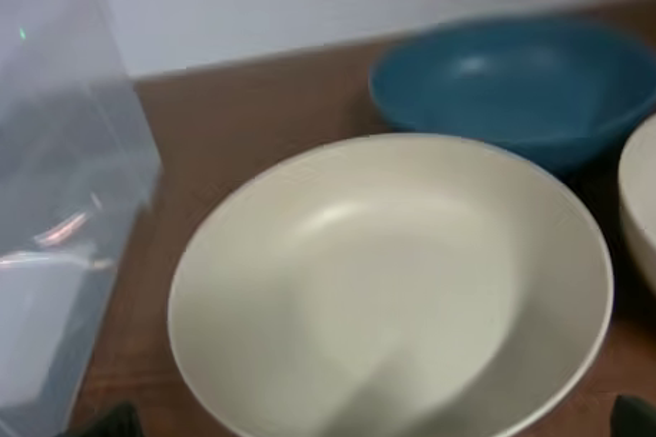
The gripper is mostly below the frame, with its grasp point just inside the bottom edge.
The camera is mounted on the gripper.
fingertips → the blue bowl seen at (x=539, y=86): 386 mm
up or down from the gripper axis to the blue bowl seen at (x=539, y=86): up
